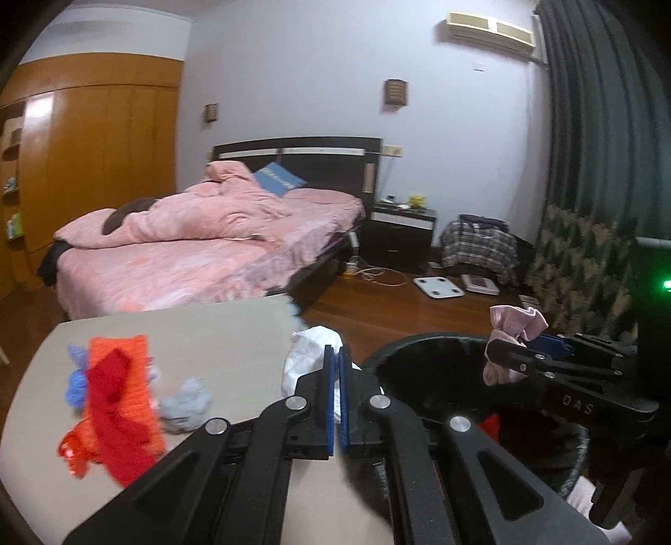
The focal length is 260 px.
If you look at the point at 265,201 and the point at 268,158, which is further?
the point at 268,158

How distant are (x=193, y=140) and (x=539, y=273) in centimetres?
395.0

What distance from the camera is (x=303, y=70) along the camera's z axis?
6.041 ft

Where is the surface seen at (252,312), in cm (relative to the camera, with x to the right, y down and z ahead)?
(-15.4, 4.8, 45.8)

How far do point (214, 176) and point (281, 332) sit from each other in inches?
56.14

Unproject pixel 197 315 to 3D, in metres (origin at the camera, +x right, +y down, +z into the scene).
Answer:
(-0.257, 0.055, 0.426)

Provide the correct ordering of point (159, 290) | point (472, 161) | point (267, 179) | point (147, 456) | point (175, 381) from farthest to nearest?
1. point (267, 179)
2. point (472, 161)
3. point (159, 290)
4. point (175, 381)
5. point (147, 456)

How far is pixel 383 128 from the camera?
1883 millimetres

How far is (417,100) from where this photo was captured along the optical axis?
168.3cm

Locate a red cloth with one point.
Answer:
(111, 407)

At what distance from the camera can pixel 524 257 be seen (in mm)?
1663

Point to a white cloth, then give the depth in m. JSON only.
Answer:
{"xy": [308, 348], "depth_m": 0.135}

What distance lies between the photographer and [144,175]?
2377mm

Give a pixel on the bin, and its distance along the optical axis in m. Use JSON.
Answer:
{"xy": [424, 348], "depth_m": 0.379}

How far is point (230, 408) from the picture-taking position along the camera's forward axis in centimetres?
26.4

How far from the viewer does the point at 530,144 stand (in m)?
1.456

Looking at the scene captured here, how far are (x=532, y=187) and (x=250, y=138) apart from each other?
2767 mm

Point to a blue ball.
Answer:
[74, 382]

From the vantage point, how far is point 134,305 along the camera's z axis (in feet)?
1.690

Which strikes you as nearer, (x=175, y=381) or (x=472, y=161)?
(x=175, y=381)

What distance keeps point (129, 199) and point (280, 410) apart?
3.531 m
